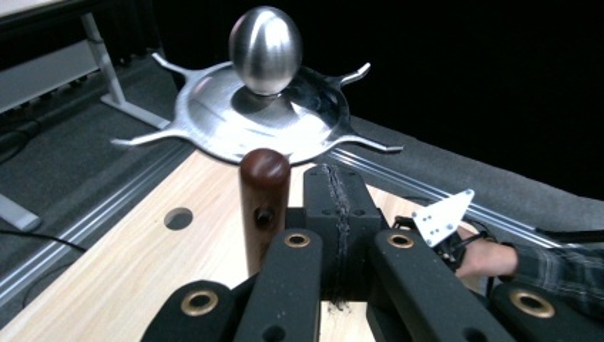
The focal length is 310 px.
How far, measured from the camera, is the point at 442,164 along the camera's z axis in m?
1.65

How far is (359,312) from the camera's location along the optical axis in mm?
470

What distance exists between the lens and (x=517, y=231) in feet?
4.51

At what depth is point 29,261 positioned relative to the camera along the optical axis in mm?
1138

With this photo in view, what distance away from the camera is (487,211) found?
4.730ft

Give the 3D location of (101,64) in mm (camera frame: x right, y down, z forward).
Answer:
(-1028, -546, 1574)

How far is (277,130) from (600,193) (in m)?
1.72

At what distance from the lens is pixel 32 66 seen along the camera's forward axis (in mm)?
1360

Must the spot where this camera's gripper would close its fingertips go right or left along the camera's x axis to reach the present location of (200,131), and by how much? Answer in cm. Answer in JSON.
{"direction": "left", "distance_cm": 5.4}

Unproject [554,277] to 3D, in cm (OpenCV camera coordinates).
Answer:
(35.5, 14.9, 43.1)

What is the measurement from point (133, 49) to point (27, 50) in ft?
2.84

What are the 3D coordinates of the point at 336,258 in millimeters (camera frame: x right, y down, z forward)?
(9, 23, 82)

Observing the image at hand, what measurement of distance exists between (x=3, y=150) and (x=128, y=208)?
76.6cm

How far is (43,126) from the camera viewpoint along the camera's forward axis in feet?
5.34

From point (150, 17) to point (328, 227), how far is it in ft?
8.46

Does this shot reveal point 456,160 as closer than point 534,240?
No

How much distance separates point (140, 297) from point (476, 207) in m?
1.46

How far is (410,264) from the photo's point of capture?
0.06 metres

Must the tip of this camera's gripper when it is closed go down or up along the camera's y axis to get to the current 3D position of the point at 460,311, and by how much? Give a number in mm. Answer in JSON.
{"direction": "down", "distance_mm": 16}

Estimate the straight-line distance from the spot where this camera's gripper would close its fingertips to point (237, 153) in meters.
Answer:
0.04

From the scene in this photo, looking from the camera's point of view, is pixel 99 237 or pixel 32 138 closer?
pixel 99 237

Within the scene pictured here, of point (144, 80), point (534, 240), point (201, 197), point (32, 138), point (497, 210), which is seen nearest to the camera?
point (201, 197)

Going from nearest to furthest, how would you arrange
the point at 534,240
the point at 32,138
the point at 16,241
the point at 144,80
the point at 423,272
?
the point at 423,272
the point at 16,241
the point at 534,240
the point at 32,138
the point at 144,80

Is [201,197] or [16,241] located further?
[16,241]

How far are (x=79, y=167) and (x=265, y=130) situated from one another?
1687 mm

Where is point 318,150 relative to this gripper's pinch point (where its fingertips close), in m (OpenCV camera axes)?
(-0.002, -0.017, 0.024)

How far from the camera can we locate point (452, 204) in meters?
0.40
